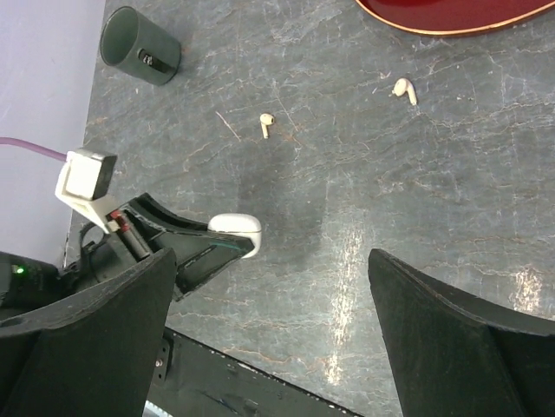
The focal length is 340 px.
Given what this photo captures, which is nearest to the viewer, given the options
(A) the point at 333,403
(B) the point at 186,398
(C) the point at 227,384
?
(A) the point at 333,403

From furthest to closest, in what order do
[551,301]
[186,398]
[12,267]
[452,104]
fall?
[186,398] → [452,104] → [551,301] → [12,267]

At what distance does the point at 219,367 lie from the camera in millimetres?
456

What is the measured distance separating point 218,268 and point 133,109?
0.413 meters

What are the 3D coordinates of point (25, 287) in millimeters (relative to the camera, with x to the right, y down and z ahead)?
(-188, 59, 252)

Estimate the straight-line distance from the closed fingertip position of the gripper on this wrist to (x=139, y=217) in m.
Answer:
0.185

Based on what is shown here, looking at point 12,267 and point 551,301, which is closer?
point 12,267

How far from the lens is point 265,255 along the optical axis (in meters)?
0.437

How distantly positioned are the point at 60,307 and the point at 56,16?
814mm

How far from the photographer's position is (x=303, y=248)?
1.345ft

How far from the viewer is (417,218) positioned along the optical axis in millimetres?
347

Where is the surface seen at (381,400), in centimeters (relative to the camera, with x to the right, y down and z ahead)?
(11.0, 19.9, 35.0)

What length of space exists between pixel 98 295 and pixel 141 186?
1.689ft

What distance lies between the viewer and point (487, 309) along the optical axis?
0.082 m

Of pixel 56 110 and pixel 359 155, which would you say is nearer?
pixel 359 155

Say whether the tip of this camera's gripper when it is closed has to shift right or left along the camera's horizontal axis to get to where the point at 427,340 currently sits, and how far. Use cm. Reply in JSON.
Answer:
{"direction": "right", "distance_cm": 4.3}

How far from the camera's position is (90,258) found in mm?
307

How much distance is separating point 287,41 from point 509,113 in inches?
10.89

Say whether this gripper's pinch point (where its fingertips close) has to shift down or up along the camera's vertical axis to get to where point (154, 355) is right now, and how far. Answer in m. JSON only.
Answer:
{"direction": "down", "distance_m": 0.033}

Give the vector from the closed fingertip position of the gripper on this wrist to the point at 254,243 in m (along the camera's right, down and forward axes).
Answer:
(-0.019, 0.014, 0.189)

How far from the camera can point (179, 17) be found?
0.561 metres

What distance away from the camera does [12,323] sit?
7.4cm

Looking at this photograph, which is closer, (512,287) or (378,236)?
(512,287)

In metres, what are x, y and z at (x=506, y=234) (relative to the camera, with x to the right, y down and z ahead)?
(0.211, 0.023, 0.307)

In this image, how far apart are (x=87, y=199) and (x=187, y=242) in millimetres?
93

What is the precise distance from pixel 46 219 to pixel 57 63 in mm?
320

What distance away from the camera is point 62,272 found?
301 millimetres
